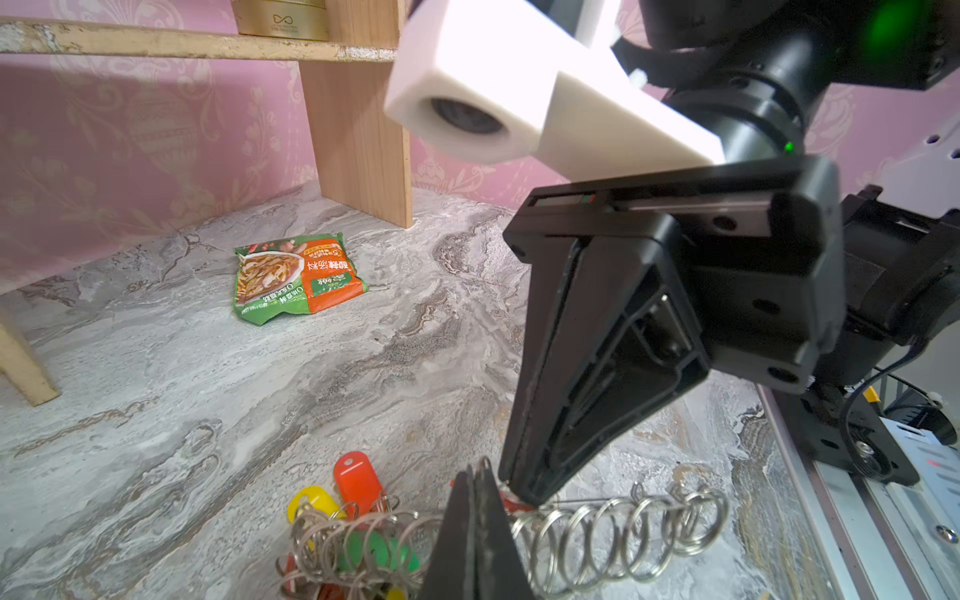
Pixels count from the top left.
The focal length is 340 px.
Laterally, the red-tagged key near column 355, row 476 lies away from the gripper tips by 75 mm to the left.
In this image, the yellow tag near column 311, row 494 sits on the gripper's left.
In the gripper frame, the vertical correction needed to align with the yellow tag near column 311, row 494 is 109 mm down.
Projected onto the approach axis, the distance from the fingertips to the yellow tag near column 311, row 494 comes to 74 mm.
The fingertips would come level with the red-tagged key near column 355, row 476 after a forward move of 83 mm.
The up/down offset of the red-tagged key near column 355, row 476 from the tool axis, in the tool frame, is 106 mm down.
